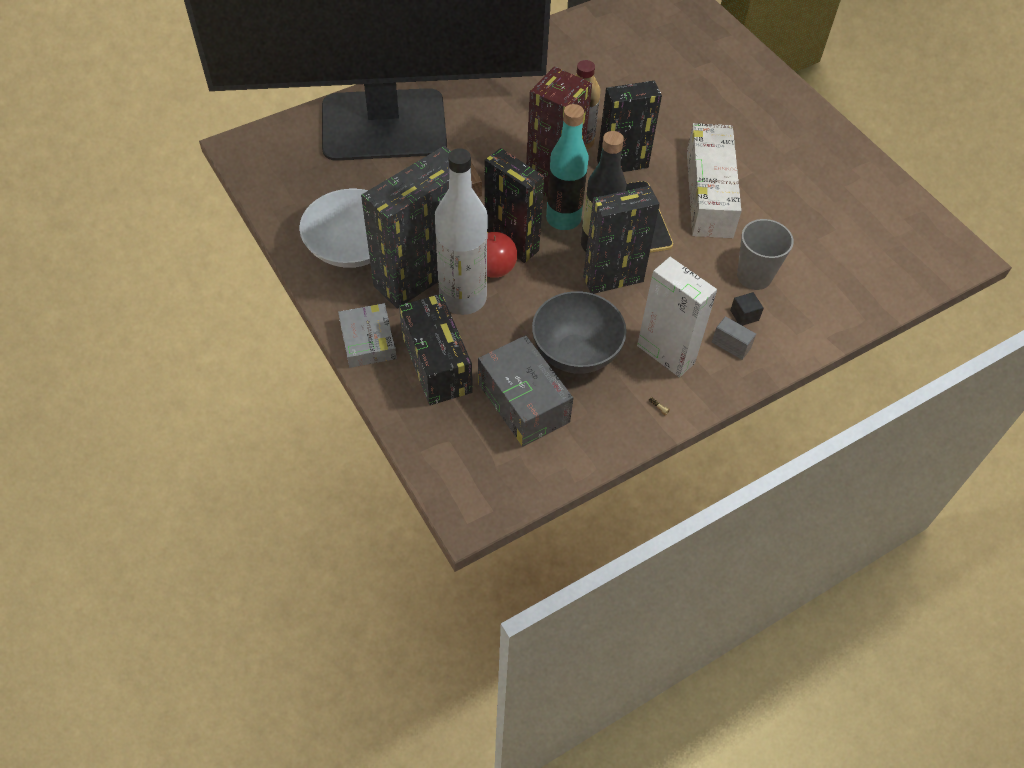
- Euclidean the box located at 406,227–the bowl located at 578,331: 1.0 ft.
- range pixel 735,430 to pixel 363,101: 3.7 ft.
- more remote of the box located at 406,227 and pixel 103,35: Pixel 103,35.
